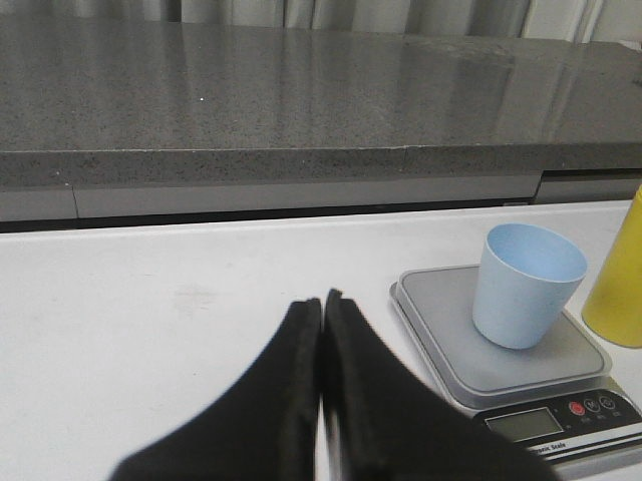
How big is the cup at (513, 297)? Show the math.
True size ~ 10.1 cm
Endpoints: (492, 341), (548, 229)
Size in pixels = sqrt((548 - 492)**2 + (341 - 229)**2) = 125 px
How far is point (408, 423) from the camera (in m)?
0.067
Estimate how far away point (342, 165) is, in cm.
57.8
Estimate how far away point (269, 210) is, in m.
0.607
